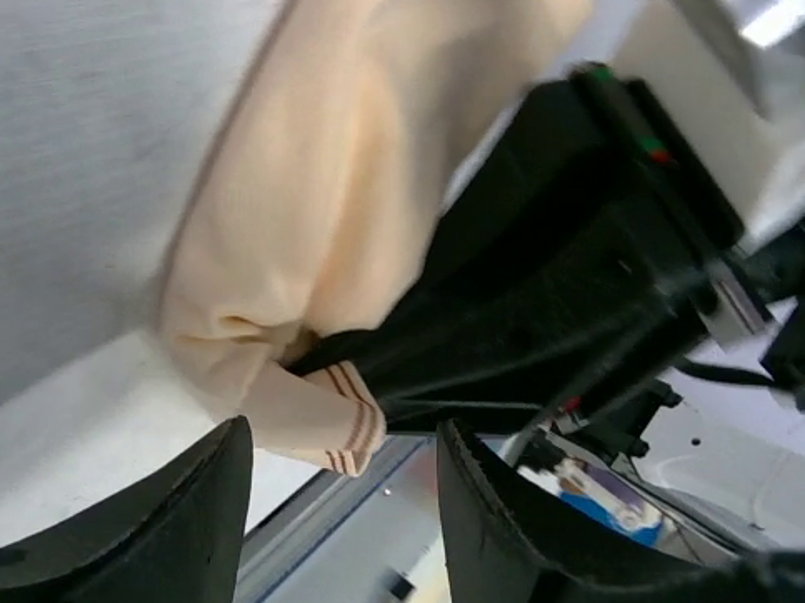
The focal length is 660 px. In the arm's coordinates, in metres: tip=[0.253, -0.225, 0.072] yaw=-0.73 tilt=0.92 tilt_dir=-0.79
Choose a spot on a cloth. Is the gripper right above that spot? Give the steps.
Cloth: at (399, 49)
Spot straight below the gripper: (210, 336)
Offset right in the image ~ 0.067 m
Offset up in the image ~ 0.049 m
Image right, in the arm's axes = (cos(yaw), sin(yaw)) = (cos(-0.73), sin(-0.73)) = (0.745, -0.667)
Image up, in the arm's axes = (-sin(yaw), cos(yaw)) = (0.667, 0.745)
Move = offset right * image right + offset up * image up = 0.067 * (0.745, -0.667) + 0.049 * (0.667, 0.745) = (0.083, -0.008) m
Target = tip + move = (0.253, -0.225) + (0.083, -0.008) = (0.336, -0.233) m
Length of the move = sqrt(0.083**2 + (-0.008)**2) = 0.083 m
Lined up (within 0.02 m)? 0.083 >= 0.02, so no
